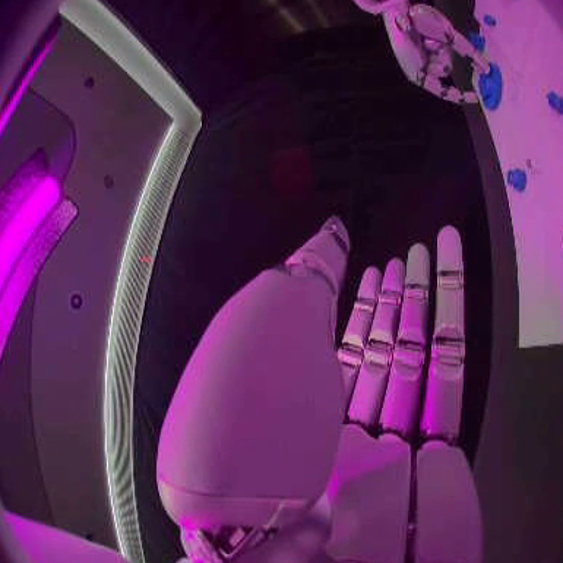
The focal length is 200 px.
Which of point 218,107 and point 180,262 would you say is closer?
point 180,262

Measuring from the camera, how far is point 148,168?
1.356 meters

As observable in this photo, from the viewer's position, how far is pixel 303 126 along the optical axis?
86.4cm

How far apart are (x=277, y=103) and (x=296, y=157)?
19.22 inches

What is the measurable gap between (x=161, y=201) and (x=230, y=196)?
0.786 m

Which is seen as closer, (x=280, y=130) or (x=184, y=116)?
(x=280, y=130)

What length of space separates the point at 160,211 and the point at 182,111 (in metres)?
0.768

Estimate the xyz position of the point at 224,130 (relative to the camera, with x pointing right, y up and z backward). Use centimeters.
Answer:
(-42.5, 86.8, -127.4)

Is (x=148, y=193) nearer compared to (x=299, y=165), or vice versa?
(x=299, y=165)

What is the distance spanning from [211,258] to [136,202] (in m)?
0.960

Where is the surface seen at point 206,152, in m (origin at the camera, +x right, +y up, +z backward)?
(-0.553, 0.753, -1.310)

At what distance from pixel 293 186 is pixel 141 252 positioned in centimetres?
118.2

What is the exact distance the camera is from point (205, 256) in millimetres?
969

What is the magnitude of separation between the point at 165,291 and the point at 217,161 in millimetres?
717

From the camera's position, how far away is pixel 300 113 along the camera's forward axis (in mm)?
905

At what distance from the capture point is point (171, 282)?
109.2 cm

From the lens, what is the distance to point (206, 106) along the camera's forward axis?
1.586 m

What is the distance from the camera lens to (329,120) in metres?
0.791

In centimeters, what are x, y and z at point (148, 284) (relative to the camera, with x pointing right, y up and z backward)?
(-95.1, 0.4, -125.7)

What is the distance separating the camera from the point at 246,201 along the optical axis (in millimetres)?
914

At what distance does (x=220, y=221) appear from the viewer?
98.0 centimetres
